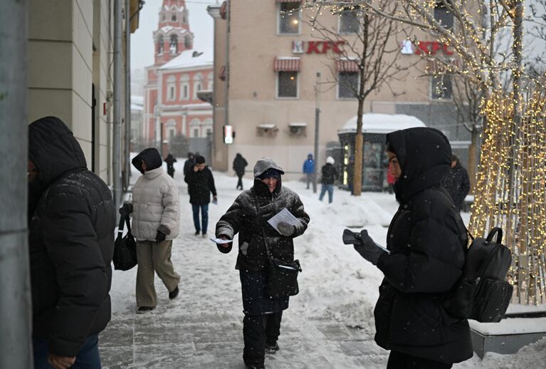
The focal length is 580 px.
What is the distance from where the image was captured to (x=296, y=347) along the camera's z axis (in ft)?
18.5

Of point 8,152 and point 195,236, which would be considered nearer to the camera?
point 8,152

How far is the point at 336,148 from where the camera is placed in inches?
1254

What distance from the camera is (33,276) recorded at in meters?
2.71

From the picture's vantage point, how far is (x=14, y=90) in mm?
1902

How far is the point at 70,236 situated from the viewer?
104 inches

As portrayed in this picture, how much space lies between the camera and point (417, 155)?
3145 mm

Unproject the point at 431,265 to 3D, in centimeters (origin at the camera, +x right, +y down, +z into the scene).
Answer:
(81, 42, 297)

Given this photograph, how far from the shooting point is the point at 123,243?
5863 mm

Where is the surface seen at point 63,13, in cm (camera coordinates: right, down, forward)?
(-218, -178, 600)

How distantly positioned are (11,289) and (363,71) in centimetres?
1809

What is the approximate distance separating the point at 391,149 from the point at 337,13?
4.62 meters

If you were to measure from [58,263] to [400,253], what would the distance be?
5.86ft

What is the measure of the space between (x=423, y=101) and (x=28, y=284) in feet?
109

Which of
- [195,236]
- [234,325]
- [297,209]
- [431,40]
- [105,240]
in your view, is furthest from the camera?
[431,40]

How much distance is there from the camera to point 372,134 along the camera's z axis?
1009 inches

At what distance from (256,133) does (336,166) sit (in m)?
5.76

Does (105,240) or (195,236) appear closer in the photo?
(105,240)

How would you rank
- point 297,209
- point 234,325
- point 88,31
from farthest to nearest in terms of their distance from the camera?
point 88,31 → point 234,325 → point 297,209

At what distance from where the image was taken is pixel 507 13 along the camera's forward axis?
648cm

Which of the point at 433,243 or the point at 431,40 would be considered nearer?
the point at 433,243

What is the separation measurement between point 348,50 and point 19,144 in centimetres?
3236

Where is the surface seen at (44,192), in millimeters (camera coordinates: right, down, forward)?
(-1099, 39, 2775)
